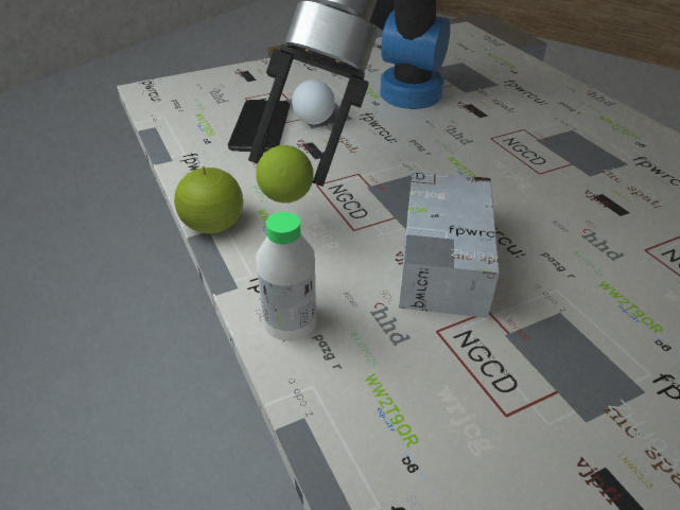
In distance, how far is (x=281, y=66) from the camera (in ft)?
2.025

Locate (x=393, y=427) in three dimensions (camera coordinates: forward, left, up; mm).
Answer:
(491, -46, -149)

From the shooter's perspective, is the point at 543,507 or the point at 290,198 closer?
the point at 543,507

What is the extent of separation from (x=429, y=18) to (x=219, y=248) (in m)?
0.478

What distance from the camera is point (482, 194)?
0.645 m

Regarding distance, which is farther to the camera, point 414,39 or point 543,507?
point 414,39

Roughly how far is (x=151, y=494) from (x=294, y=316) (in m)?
1.048

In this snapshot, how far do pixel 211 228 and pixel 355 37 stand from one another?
264 mm

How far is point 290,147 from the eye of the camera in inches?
24.07

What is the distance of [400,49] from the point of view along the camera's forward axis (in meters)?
0.894

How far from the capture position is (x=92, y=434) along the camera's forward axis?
1.477 metres

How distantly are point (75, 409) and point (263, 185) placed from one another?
1.224m

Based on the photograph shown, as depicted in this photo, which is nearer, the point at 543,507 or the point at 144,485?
the point at 543,507

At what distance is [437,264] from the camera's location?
555mm

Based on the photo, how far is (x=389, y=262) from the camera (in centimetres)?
65.4

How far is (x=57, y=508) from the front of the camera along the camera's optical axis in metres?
1.329

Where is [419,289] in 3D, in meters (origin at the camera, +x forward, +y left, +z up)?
(0.577, -0.080, -0.035)

